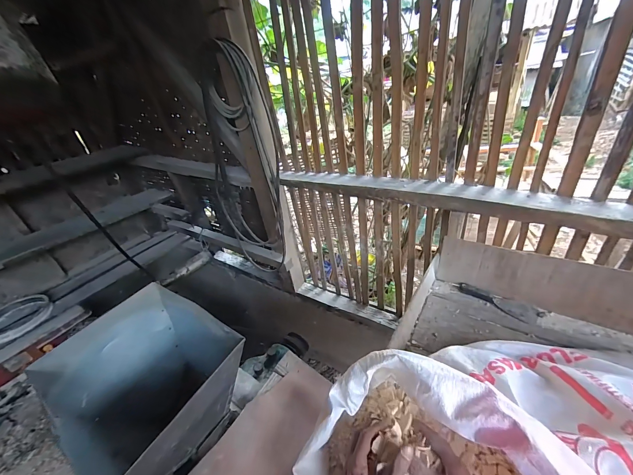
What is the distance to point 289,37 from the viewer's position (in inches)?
31.38

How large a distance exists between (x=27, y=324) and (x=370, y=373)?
1.678m

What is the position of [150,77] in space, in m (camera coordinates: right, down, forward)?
(-0.654, -0.632, 1.090)

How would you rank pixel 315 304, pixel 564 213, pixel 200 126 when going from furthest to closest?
pixel 315 304 > pixel 200 126 > pixel 564 213

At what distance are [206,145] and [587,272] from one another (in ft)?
4.599

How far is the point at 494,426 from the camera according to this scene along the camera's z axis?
33.5cm

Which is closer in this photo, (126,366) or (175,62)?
(126,366)

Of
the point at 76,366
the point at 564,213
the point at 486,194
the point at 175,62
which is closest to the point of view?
the point at 76,366

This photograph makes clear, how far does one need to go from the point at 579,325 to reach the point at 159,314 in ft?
3.203

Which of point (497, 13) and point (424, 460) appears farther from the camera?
point (497, 13)

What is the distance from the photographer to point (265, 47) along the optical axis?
1346 millimetres

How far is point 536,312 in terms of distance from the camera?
0.729m

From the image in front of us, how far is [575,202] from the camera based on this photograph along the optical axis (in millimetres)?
639

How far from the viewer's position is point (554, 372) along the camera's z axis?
1.676ft

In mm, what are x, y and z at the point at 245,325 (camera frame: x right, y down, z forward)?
(-474, 589, 1844)

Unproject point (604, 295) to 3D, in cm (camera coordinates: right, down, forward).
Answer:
(66.4, 13.3, 63.6)

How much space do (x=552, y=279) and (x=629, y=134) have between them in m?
0.339

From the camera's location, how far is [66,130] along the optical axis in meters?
1.408

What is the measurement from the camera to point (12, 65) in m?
0.425

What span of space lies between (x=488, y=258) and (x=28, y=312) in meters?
2.013

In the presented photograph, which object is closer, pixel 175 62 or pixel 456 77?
pixel 456 77

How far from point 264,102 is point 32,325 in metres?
1.518

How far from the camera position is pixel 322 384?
1.892ft
